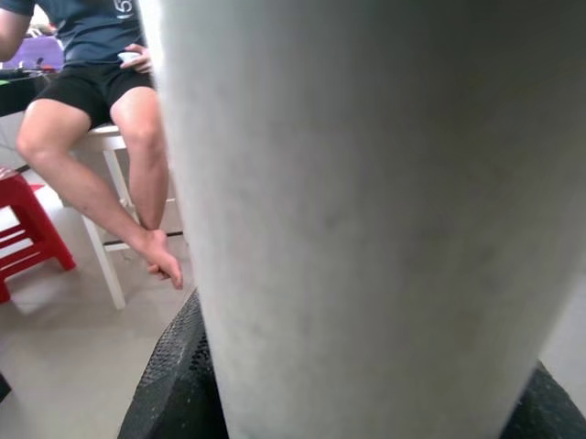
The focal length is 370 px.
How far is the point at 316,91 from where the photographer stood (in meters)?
0.044

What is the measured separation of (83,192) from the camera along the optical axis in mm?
1012

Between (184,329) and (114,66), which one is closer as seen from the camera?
(184,329)

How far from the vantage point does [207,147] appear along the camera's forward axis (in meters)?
0.053

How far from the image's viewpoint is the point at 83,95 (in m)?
1.015

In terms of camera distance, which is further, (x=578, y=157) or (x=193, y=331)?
(x=193, y=331)

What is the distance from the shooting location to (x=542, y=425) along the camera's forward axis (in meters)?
0.062

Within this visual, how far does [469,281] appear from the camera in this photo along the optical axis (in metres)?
0.051

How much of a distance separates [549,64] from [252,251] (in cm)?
4.4

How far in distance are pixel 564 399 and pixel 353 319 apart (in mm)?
42

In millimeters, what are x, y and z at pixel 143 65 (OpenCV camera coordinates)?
(-446, -445, 1094)

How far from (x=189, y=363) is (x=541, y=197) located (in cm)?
6.1

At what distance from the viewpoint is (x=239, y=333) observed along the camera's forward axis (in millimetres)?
62

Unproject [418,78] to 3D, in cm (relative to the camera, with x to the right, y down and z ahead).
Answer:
(1.4, -1.6, 4.2)

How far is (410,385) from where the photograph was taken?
0.194ft

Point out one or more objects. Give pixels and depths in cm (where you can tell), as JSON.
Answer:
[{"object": "leg", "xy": [367, 220], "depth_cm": 4.9}, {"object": "person", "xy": [101, 111]}, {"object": "red stool", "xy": [46, 233]}]

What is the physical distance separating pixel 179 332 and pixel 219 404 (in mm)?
16

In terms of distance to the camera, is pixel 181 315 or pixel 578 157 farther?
pixel 181 315
